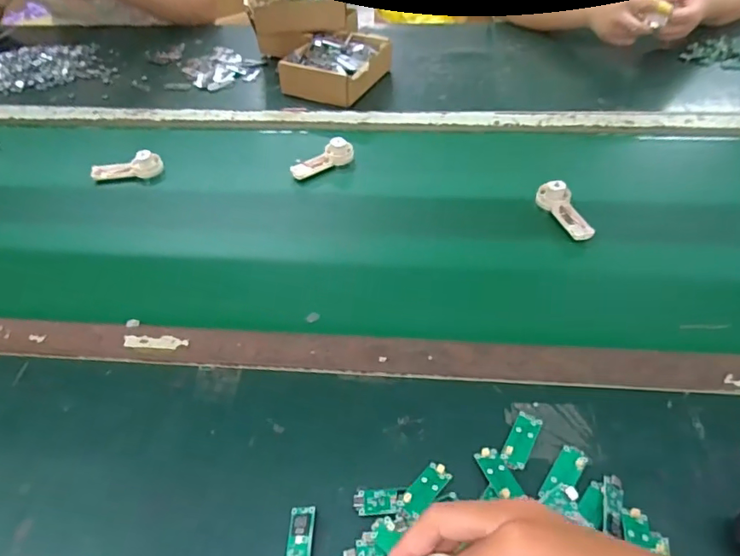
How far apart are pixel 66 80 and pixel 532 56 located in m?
0.832

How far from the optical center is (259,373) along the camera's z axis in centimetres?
46.3

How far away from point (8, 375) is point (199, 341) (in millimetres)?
173

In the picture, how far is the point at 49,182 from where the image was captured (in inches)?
26.94

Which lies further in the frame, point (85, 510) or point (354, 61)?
point (354, 61)

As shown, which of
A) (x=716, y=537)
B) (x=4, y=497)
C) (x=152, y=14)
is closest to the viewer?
(x=716, y=537)

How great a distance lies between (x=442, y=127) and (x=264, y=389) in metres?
0.488

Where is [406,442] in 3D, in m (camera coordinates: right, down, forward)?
(0.030, 0.135, 0.415)

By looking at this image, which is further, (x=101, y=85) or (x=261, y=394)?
(x=101, y=85)

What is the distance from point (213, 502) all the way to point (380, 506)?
0.423 ft

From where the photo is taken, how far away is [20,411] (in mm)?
440

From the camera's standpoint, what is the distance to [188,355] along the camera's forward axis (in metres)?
0.481

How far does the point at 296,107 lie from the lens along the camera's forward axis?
812 millimetres

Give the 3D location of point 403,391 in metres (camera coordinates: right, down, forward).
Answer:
(0.030, 0.101, 0.447)

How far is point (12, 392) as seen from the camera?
45.5 cm

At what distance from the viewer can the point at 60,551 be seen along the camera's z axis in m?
0.366

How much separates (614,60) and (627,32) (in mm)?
94

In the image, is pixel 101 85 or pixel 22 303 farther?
pixel 101 85

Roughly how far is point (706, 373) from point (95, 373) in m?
0.552

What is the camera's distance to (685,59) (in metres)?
0.868

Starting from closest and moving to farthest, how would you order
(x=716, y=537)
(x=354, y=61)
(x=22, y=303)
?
(x=716, y=537)
(x=22, y=303)
(x=354, y=61)

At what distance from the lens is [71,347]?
49.4 centimetres

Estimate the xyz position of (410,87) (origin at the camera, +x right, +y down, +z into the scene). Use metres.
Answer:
(0.067, -0.317, 0.838)
